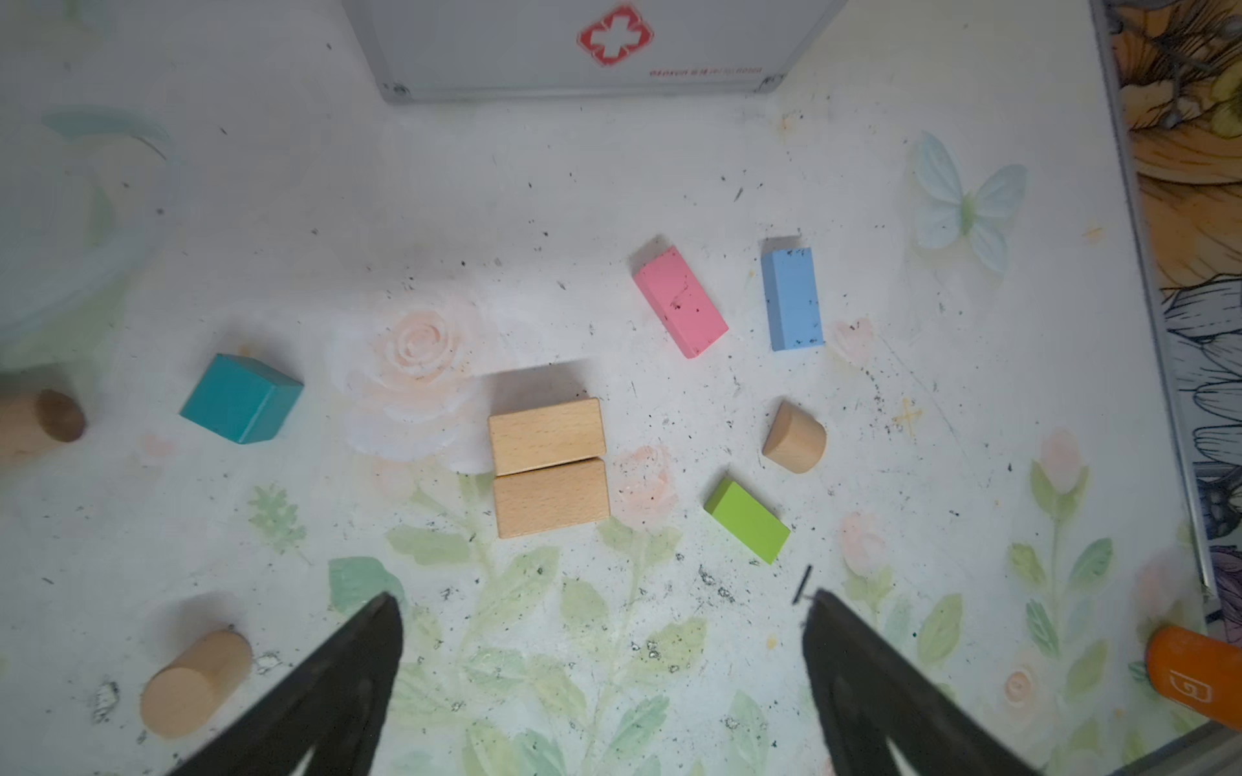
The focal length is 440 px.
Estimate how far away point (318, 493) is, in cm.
23.4
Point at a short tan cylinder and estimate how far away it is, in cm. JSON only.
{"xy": [794, 437], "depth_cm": 27.2}
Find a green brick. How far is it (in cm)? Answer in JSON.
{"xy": [748, 521], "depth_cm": 26.8}
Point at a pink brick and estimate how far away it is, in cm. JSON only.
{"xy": [680, 302], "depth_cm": 26.4}
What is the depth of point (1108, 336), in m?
0.35
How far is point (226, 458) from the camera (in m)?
0.23
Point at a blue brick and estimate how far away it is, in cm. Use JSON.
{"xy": [791, 299], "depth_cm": 27.9}
